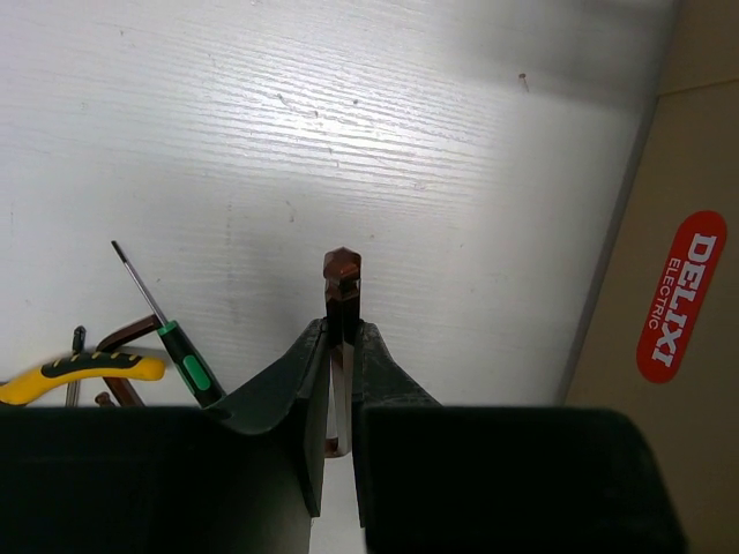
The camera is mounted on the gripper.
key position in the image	column 342, row 276
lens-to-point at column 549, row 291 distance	10.4 in.
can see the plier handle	Yes.
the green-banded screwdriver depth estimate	9.4 in.
